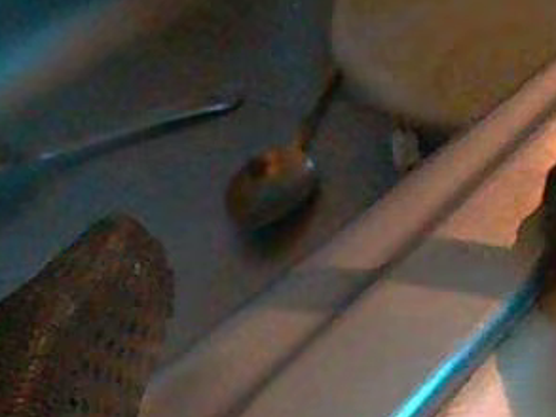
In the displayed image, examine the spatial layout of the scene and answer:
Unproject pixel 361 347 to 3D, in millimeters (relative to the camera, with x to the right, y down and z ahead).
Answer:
(10, 18, 96)

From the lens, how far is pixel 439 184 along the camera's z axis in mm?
116

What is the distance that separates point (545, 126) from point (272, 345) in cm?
5.5

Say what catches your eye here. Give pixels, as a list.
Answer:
- plate [494, 2]

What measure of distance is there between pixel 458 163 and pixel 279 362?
0.144 ft

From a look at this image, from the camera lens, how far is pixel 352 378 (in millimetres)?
93

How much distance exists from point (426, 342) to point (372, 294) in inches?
0.41

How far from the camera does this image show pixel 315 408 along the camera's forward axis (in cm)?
9.1

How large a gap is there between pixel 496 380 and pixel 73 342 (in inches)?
2.08

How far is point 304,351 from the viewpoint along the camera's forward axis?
9.8 cm

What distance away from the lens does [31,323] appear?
0.073 metres

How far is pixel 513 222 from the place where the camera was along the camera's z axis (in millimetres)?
106

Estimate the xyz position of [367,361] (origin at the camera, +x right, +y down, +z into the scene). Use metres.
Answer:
(0.011, 0.019, 0.094)

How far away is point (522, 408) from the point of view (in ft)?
0.303

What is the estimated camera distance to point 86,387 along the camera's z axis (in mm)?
77
